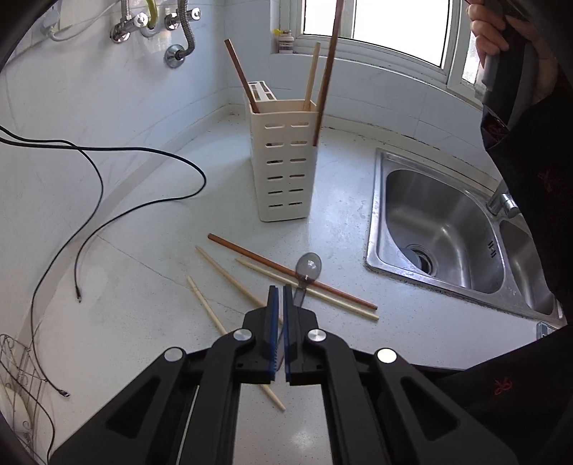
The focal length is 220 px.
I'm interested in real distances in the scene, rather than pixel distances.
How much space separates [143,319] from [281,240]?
0.720ft

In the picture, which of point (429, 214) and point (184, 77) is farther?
point (429, 214)

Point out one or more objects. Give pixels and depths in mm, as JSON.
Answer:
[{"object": "long reddish-brown chopstick", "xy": [285, 270], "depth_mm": 277}, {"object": "dark brown chopstick", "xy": [328, 72], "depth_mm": 169}, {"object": "grey metal spoon", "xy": [309, 267], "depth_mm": 271}, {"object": "cream slotted plastic utensil holder", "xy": [283, 165], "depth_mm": 253}, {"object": "white speckled countertop", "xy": [150, 286], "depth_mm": 257}, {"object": "stainless steel sink", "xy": [448, 222], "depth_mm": 510}]

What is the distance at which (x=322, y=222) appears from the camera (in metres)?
0.336

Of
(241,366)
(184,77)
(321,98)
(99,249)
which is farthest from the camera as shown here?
(184,77)

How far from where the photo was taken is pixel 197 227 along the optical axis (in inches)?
12.78

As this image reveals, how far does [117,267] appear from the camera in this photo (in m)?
0.272

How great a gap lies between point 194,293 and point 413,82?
66.8 cm

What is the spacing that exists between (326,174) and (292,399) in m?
0.384

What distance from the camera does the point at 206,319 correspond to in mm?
236

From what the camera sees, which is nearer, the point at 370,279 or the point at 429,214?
the point at 370,279

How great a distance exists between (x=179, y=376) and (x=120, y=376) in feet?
0.782

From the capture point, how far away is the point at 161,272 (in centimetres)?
27.2

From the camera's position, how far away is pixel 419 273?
27.2cm

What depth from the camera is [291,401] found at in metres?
0.181

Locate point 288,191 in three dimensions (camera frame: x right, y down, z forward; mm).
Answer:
(7, -64, 287)

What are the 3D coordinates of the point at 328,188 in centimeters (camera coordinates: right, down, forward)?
(8.2, -9.4, 38.8)

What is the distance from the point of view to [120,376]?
0.174 m
